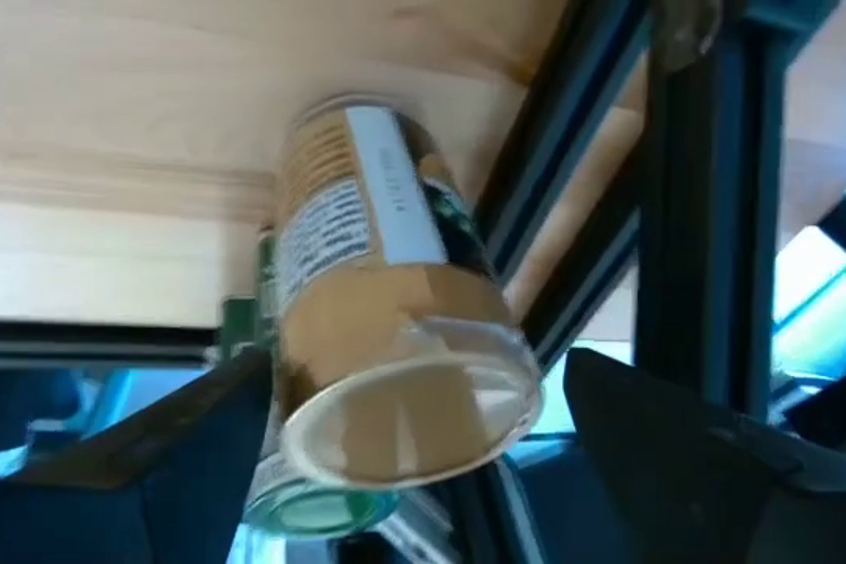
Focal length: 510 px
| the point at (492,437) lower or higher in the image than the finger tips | lower |
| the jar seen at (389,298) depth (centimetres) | 10.8 |
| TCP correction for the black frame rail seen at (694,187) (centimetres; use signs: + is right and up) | [5.9, 3.5] |
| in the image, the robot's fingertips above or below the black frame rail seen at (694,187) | below |
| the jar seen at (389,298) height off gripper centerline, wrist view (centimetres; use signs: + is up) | 1.4 |
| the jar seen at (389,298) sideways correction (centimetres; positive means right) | -0.8 |
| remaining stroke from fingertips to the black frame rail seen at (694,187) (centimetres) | 1.6 |
